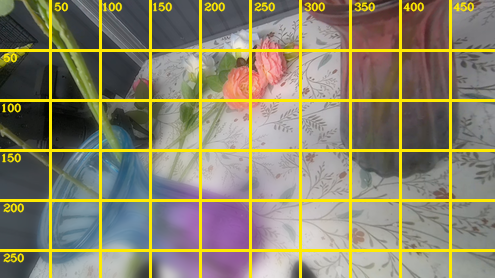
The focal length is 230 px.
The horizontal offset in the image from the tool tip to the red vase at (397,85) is 12.5 cm to the right.
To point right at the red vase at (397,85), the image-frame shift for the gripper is up.
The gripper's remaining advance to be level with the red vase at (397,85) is 9.9 cm.
